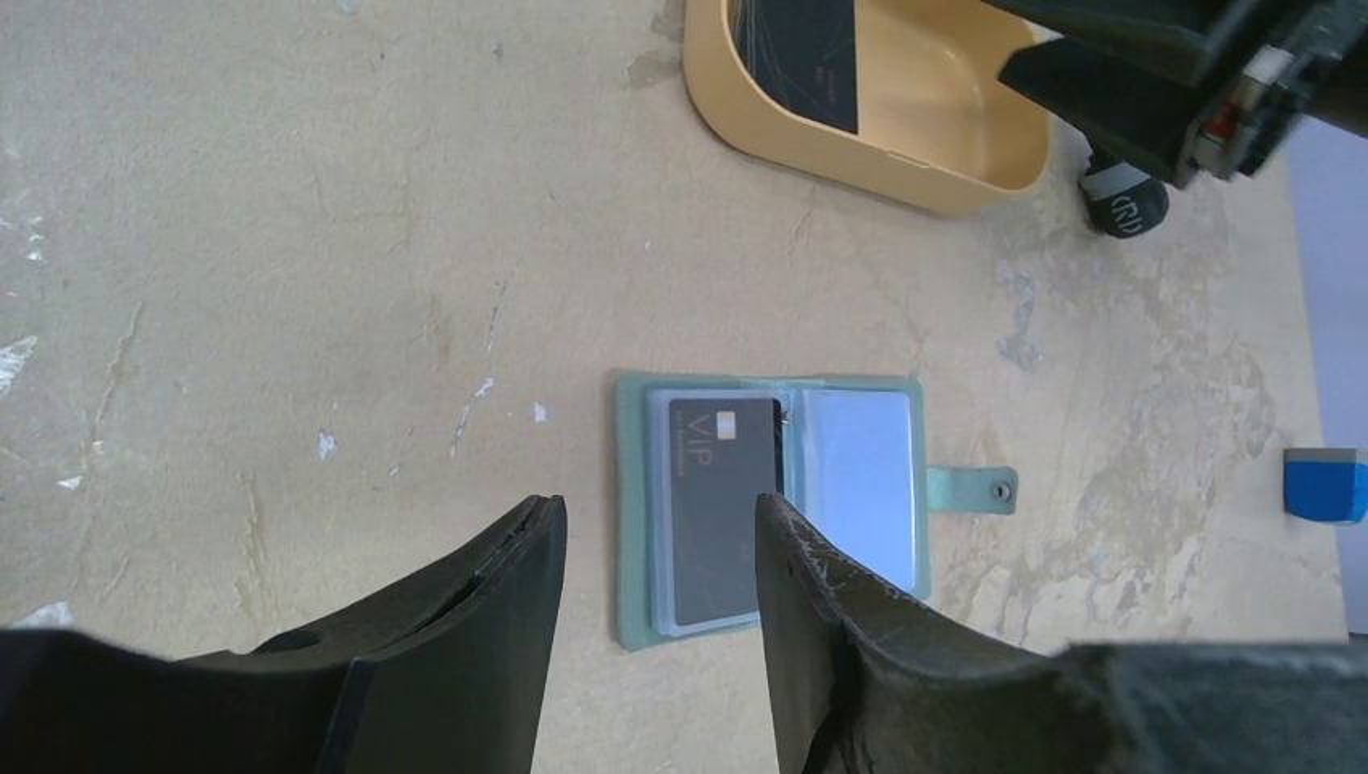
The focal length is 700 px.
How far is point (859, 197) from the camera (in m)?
0.336
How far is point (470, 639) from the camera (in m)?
0.081
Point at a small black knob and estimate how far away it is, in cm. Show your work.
Position in the image: (1125, 200)
Edges: (1080, 180), (1159, 222)
Apparent span = sqrt((1159 - 1080)^2 + (222 - 180)^2) = 89 px
Actual span ≈ 5.0 cm
Distance = focal length * actual span / apparent span = 700 * 5.0 / 89 = 39.3 cm
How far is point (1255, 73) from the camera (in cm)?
19.4
